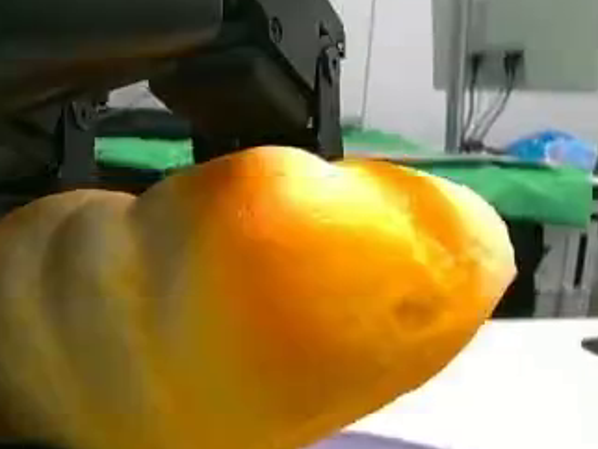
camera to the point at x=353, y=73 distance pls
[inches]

83in

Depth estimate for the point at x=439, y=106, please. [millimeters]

2208mm

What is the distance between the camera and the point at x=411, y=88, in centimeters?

218cm

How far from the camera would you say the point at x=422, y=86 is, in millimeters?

2183mm

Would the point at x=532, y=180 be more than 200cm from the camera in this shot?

no

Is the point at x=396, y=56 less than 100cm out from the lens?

no

